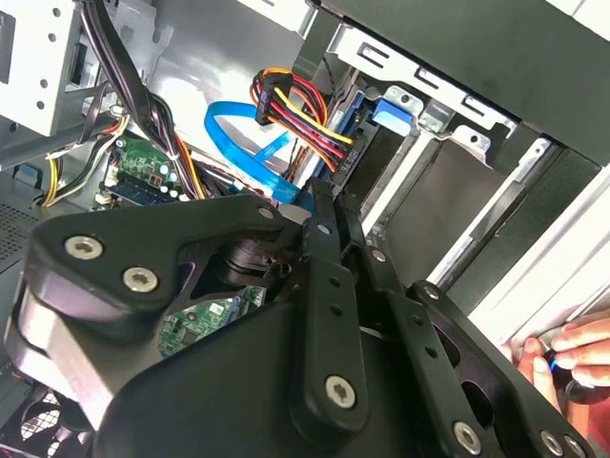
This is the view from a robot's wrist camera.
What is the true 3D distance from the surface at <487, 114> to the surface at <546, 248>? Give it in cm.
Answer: 27.4
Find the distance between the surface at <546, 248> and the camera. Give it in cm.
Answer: 36.2
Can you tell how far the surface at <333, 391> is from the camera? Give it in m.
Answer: 0.064
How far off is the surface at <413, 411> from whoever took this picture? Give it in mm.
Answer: 75
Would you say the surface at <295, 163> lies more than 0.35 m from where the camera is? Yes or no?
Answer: no
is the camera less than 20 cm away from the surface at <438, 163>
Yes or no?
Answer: no
